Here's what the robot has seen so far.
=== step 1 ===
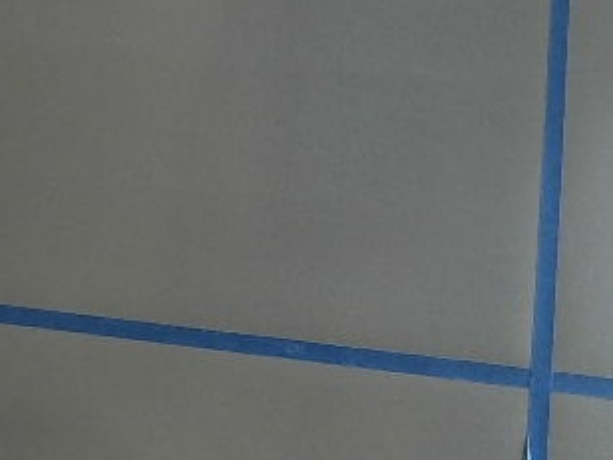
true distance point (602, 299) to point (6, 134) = 33cm.
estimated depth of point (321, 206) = 49cm.
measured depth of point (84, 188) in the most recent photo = 49cm.
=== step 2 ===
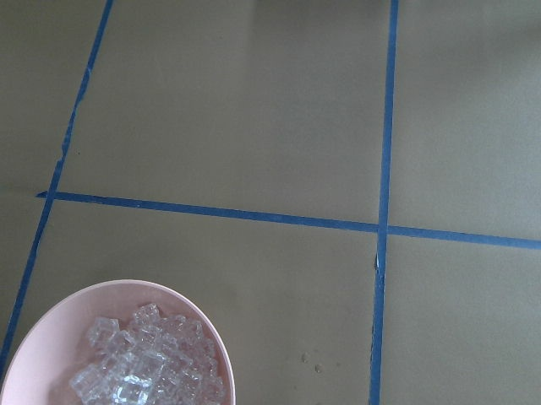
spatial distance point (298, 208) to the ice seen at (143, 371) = 23cm.
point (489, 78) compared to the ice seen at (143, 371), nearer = The ice seen at (143, 371).
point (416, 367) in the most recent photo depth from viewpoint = 40cm.
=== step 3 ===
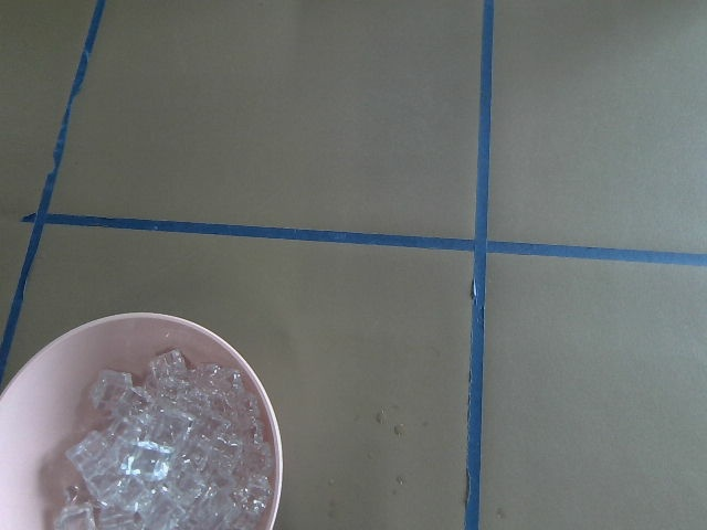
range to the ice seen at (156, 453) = 35cm.
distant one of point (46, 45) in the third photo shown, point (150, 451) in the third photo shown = Point (46, 45) in the third photo shown.
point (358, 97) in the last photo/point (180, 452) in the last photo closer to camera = Point (180, 452) in the last photo.
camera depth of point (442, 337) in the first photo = 47cm.
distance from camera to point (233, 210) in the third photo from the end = 49cm.
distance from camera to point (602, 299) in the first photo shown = 47cm.
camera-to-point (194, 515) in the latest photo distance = 35cm.
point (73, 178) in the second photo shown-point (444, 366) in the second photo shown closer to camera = Point (444, 366) in the second photo shown.
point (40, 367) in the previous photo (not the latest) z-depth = 36cm.
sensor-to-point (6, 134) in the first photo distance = 51cm.
